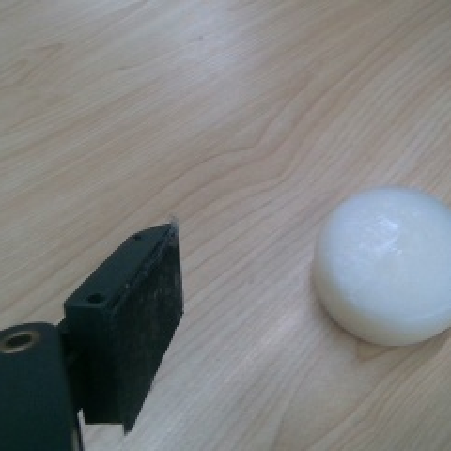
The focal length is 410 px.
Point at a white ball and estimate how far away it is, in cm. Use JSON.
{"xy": [388, 250], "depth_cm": 15.9}
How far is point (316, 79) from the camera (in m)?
0.258
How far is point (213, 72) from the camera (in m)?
0.262
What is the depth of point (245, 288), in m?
0.192
